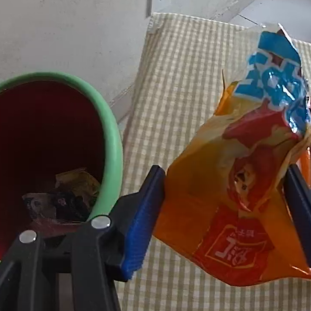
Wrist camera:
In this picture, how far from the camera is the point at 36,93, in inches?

Around 13.1 inches

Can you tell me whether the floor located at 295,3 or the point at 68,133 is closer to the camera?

The point at 68,133

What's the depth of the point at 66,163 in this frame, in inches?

Around 18.4 inches

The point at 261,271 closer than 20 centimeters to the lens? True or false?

True

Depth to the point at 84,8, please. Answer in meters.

Around 0.456 meters

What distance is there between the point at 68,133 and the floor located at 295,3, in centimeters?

Around 155.3 centimeters

